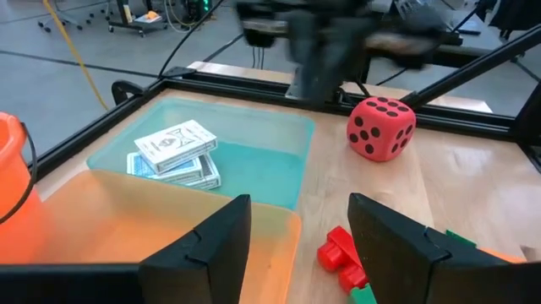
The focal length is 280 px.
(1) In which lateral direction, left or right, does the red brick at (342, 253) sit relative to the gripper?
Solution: The red brick at (342, 253)? right.
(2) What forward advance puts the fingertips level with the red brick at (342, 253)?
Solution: Around 13.2 centimetres forward.
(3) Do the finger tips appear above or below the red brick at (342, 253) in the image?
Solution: In the image, the finger tips are above the red brick at (342, 253).
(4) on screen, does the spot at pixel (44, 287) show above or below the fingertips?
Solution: In the image, the spot at pixel (44, 287) is below the fingertips.
